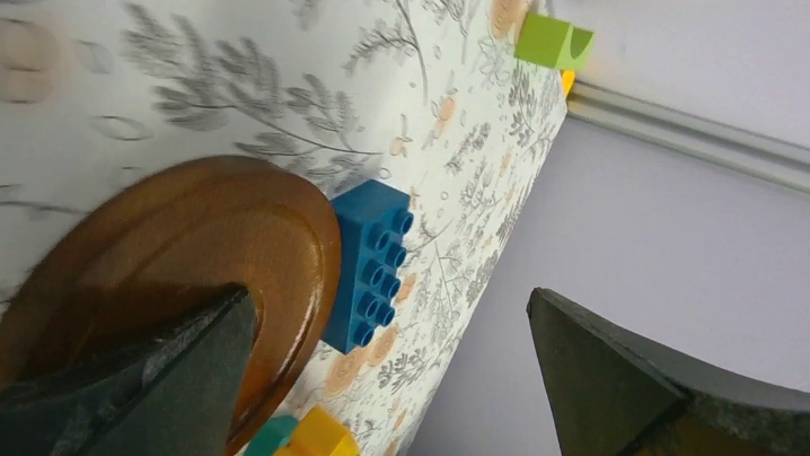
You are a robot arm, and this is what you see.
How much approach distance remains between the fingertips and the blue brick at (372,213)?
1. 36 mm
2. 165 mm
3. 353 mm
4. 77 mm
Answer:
1. 36 mm
